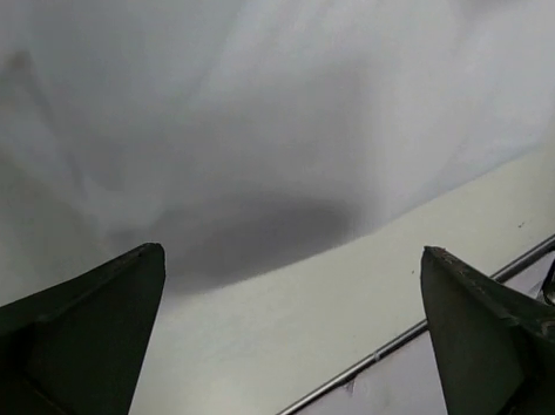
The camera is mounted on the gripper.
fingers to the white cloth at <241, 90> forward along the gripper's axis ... 6.1 cm
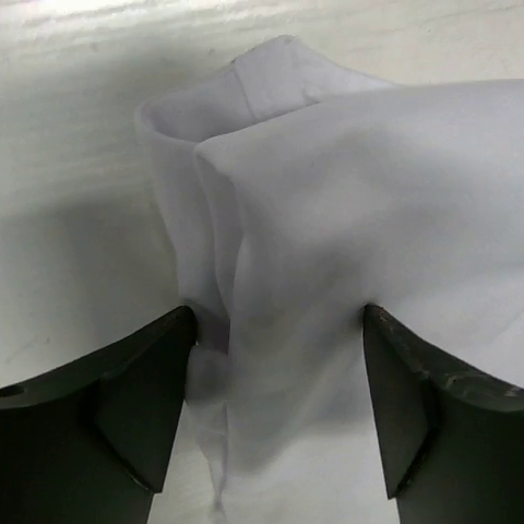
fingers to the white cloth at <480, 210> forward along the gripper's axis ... 2.2 cm
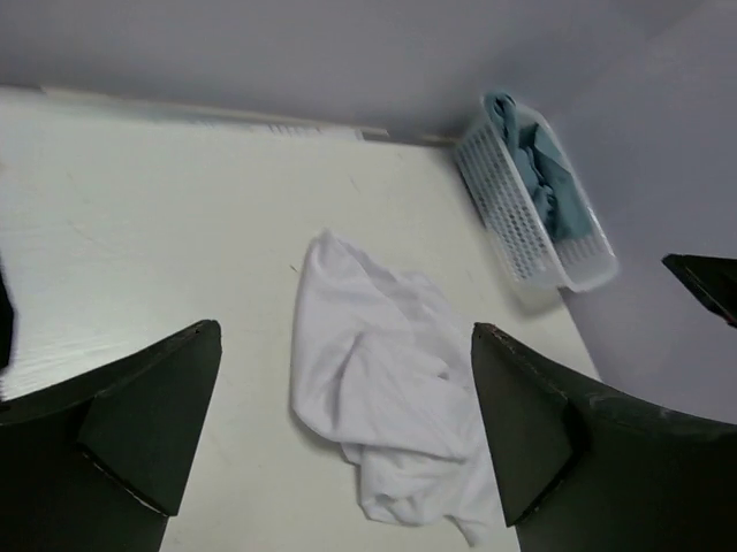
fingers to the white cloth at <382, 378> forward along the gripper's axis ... 12.9 cm
